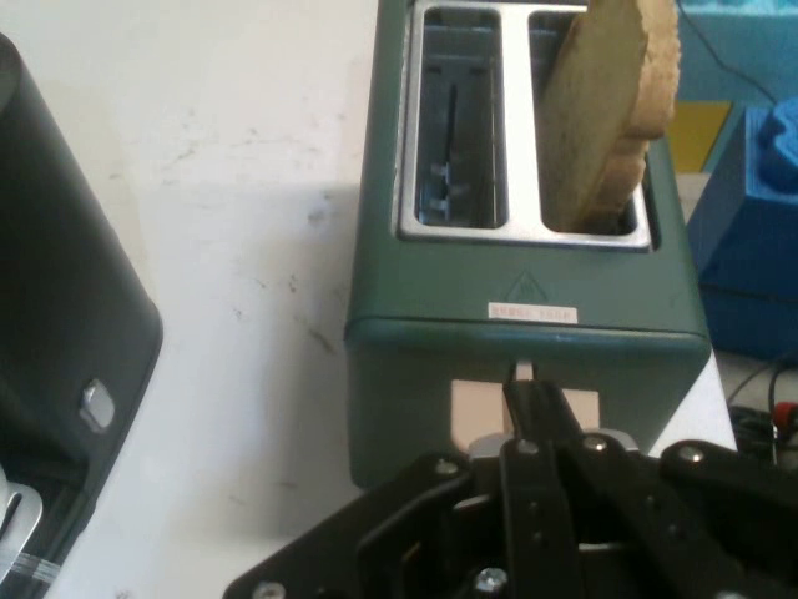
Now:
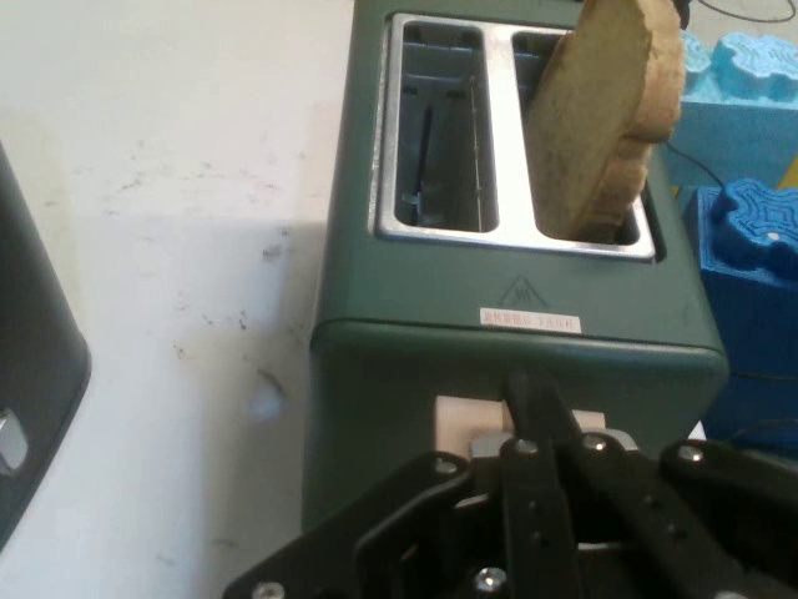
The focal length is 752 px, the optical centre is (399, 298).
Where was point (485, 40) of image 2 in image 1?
[502, 22]
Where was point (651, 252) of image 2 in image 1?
[647, 241]
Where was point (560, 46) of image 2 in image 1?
[574, 26]
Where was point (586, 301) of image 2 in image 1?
[583, 293]
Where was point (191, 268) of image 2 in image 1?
[243, 235]
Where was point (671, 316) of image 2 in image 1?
[661, 303]
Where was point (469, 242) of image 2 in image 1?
[480, 239]
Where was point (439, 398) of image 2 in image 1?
[454, 381]
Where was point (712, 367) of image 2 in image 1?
[697, 349]
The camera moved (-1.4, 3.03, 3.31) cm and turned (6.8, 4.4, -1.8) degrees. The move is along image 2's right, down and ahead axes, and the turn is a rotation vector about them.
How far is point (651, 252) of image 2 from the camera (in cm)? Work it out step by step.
Match in image 1: (647, 241)
Lens distortion: small
Without the rotation = (647, 241) rotated by (-6.8, -4.4, 1.8) degrees = (584, 337)
Shift in y = 337 - 252 = 85 px
Pixels from centre = 337 - 298 = 39 px
Depth = (focal length * move down - pixels from centre * move ahead) / shift = (752 * 3.03 - 39 * 3.31) / 85 = (2278.56 - 129.09) / 85 = 2149.47 / 85 = 25.3 cm
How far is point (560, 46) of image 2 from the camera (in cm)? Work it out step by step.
Match in image 1: (574, 26)
Lens distortion: small
Without the rotation = (574, 26) rotated by (-6.8, -4.4, 1.8) degrees = (516, 131)
Shift in y = 131 - 46 = 85 px
Pixels from centre = 131 - 298 = -167 px
Depth = (focal length * move down - pixels from centre * move ahead) / shift = (752 * 3.03 - (-167) * 3.31) / 85 = (2278.56 - (-552.77)) / 85 = 2831.33 / 85 = 33.3 cm
